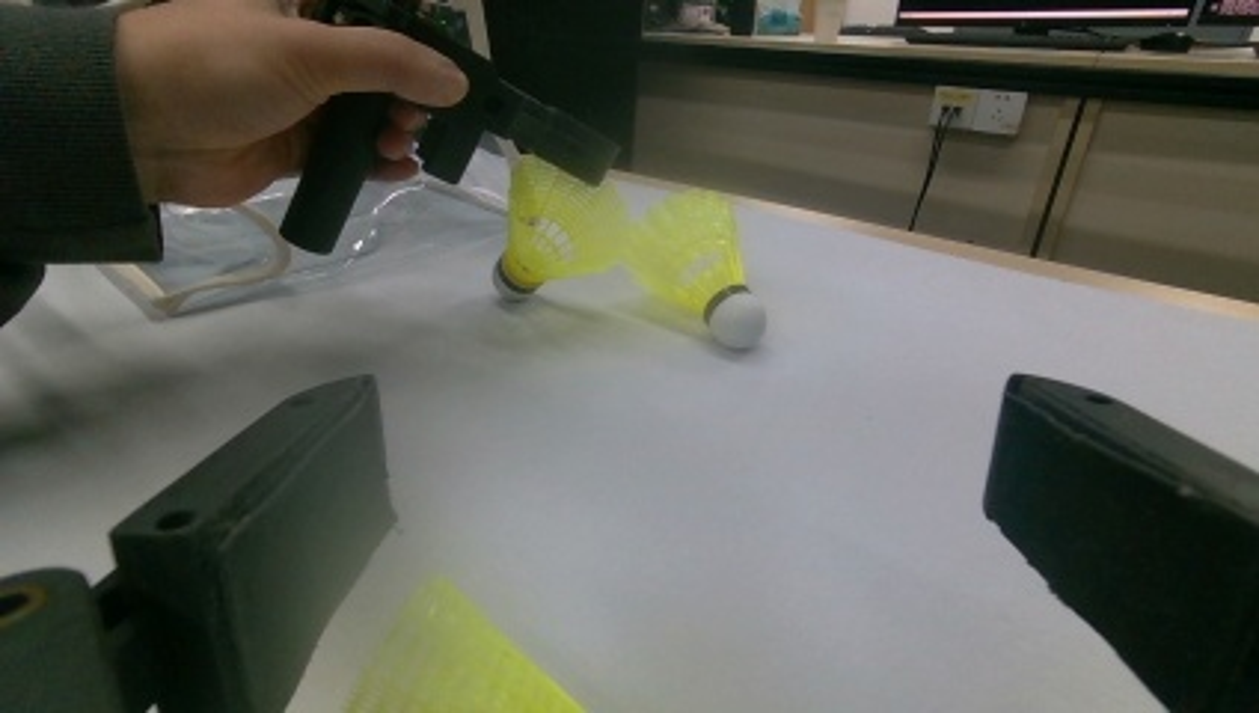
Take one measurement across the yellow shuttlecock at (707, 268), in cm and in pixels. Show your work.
Real size ~ 4.9 cm
Edge pixels: (680, 307), (737, 227)
Size in the image = sqrt((737 - 680)**2 + (307 - 227)**2) = 98 px
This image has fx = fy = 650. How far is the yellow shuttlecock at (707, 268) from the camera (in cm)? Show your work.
Distance from the camera = focal length * real size / size in the image = 650 * 4.9 / 98 = 32.5 cm
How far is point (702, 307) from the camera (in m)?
0.313
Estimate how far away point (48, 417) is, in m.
0.253
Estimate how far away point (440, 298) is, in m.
0.357
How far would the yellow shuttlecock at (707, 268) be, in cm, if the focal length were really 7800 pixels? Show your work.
Distance from the camera = focal length * real size / size in the image = 7800 * 4.9 / 98 = 390.0 cm
